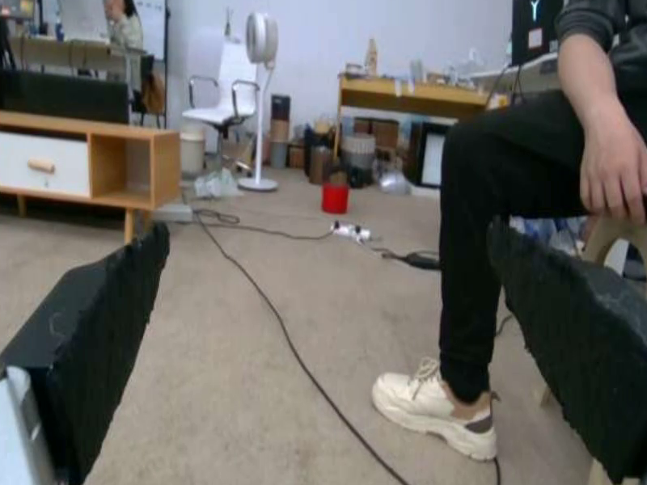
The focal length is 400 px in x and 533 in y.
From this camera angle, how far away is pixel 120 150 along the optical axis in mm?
1850

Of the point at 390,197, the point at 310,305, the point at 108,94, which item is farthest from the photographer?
the point at 390,197

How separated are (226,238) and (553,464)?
1.536m

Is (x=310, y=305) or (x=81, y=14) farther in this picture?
(x=81, y=14)

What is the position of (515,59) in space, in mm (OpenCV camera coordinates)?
(890, -640, 1881)

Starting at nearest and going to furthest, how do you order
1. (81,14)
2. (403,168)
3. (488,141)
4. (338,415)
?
(488,141) → (338,415) → (81,14) → (403,168)

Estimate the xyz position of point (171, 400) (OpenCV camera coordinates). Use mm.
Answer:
(-358, 279, 905)

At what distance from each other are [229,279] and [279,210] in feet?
3.592

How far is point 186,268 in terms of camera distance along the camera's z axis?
1.584 m

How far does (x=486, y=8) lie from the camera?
434.1cm

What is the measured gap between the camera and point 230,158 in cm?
385.0

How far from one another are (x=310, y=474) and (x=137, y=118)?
339.8cm

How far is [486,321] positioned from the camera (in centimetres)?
80.5

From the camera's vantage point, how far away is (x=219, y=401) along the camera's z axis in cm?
92.8

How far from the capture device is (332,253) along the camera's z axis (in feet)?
6.522

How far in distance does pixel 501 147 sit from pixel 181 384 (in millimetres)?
822

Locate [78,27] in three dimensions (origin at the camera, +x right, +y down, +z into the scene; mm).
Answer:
(-1817, -1198, 2785)

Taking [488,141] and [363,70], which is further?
[363,70]

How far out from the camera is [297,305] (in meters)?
1.429

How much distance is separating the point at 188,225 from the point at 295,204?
0.895 meters

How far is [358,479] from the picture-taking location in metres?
0.781

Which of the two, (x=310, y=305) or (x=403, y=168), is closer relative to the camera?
(x=310, y=305)

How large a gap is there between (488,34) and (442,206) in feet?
13.812
